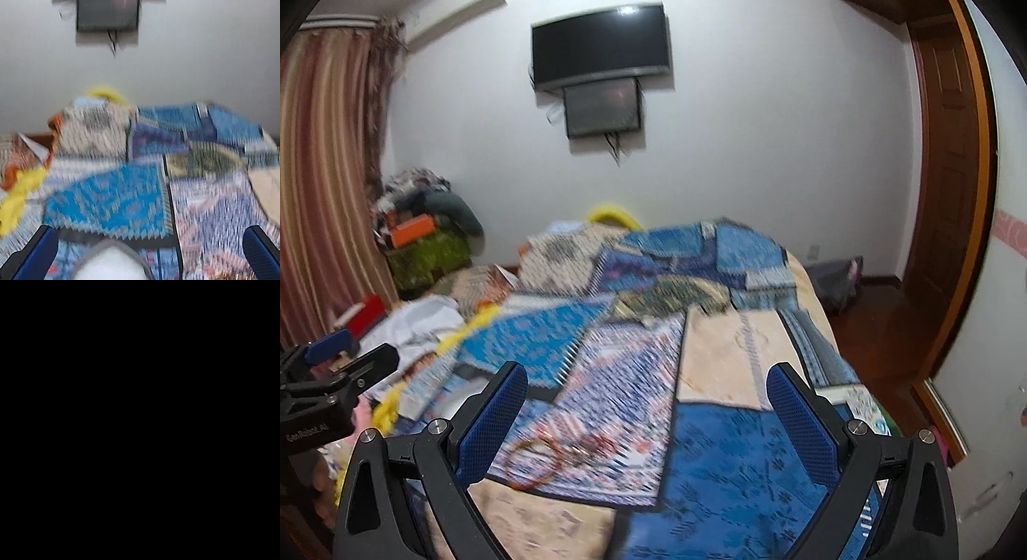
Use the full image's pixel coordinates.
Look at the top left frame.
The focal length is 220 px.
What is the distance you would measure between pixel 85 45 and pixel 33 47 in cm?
38.1

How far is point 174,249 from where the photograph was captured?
0.300 meters

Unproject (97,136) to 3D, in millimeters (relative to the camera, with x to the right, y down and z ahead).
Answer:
(-131, -14, 690)

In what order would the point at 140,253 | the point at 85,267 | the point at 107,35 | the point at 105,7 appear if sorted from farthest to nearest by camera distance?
the point at 107,35 > the point at 105,7 > the point at 140,253 > the point at 85,267

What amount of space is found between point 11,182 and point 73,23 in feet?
3.634

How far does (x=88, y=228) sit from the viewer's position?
323mm

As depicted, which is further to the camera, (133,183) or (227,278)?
(133,183)

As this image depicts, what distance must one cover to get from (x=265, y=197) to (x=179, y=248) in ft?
0.671

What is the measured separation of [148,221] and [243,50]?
1.603 metres

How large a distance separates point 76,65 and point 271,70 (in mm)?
1519

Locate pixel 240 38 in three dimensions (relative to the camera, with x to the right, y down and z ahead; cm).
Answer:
(74.1, -79.0, 145.0)

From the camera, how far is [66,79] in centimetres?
149.3

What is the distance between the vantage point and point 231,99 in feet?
5.426

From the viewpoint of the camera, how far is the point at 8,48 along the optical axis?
4.374 ft

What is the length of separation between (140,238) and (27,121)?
155.8 centimetres

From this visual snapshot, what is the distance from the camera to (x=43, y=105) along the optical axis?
1545mm

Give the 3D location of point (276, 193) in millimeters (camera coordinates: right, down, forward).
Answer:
(290, 107, 401)

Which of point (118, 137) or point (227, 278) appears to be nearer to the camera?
point (227, 278)

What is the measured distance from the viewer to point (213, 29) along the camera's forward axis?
4.649 feet

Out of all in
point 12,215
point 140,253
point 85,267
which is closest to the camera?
point 85,267

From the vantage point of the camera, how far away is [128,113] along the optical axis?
0.806 metres

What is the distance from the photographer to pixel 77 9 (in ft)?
4.052

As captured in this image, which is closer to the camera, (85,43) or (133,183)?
(133,183)
